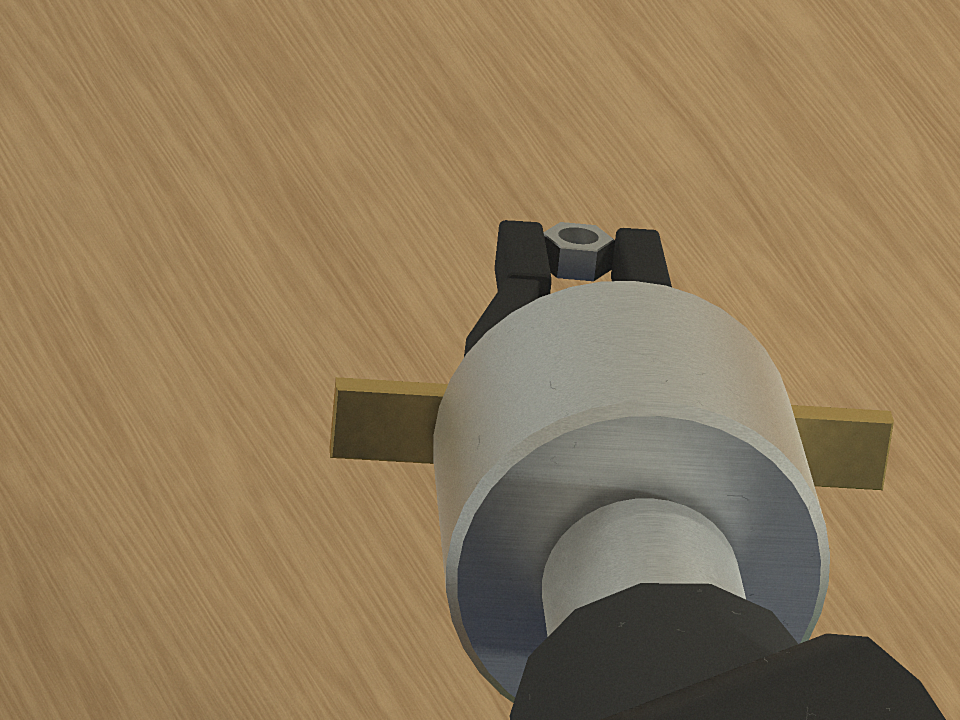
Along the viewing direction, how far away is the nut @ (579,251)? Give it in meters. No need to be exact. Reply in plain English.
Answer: The depth at the nut @ (579,251) is 0.9 m.
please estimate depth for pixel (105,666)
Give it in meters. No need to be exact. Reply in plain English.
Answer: From the viewpoint of this photo, pixel (105,666) is 2.3 m away.
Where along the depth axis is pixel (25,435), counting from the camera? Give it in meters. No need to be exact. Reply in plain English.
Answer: The camera's distance to pixel (25,435) comes out to 2.5 m.
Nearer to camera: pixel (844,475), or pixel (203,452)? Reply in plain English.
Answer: In the comparison between pixel (844,475) and pixel (203,452), the closer to the camera is pixel (844,475).
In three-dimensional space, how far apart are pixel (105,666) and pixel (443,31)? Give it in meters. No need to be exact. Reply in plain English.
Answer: From pixel (105,666) to pixel (443,31) it is 0.6 m.
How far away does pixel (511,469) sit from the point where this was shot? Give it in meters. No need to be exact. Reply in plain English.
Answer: Pixel (511,469) has a depth from the camera of 0.8 m.
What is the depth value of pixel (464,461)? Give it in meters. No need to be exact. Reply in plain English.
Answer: The camera's distance to pixel (464,461) comes out to 0.8 m.
